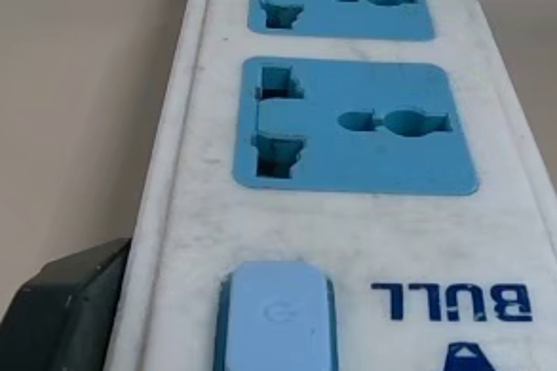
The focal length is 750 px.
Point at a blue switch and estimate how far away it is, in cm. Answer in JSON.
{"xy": [276, 356], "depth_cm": 7.3}
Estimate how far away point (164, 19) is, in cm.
18.9
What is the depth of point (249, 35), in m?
0.129
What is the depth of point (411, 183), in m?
0.099
